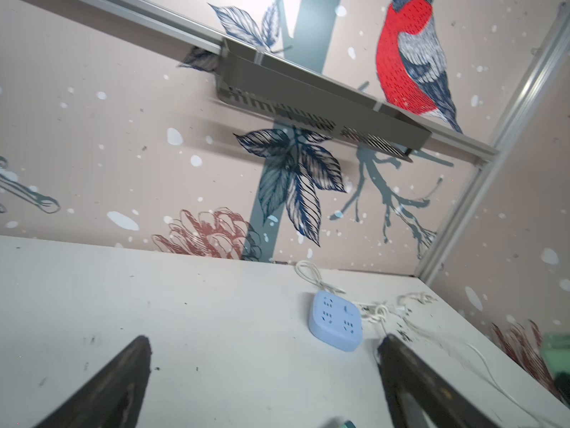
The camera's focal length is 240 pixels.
Say the depth of the point at (377, 21). Measure in cm. Roughly is fine. Say it as you would aloud.
fifty-three centimetres
Say the depth of the point at (322, 61). Measure in cm. Roughly is fine. Say it as you would aloud.
fifty-two centimetres
Say the depth of the point at (509, 72). Measure in cm. Roughly is fine. Say it as you would aloud.
sixty-eight centimetres
Say the depth of the point at (382, 23). Measure in cm. Roughly is fine. Say it as you would aloud.
fifty-three centimetres
Say the depth of the point at (99, 411). Measure in cm. Roughly is fine. Say it as you would aloud.
six centimetres
Say the depth of the point at (372, 62). Measure in cm. Roughly is fine. Say it as you would aloud.
fifty-six centimetres
Estimate the distance that separates the point at (152, 227) and the point at (372, 62). Measure in cm. Roughly is fine. Say it as you would aloud.
sixty-one centimetres
If you stretched a string from the point at (509, 72) straight to the point at (382, 23), how long would it be (cm)? Roughly is fine. Say it as you would aloud.
forty-one centimetres
